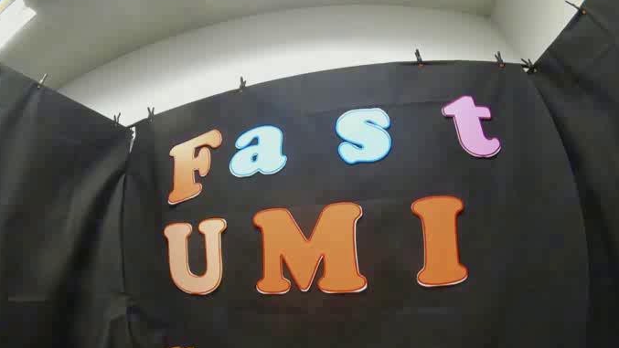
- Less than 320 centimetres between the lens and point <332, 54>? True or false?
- true
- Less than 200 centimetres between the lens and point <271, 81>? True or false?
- true
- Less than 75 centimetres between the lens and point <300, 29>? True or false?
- false
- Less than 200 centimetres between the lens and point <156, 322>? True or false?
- true
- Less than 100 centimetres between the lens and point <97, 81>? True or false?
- false
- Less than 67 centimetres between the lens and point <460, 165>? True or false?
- false
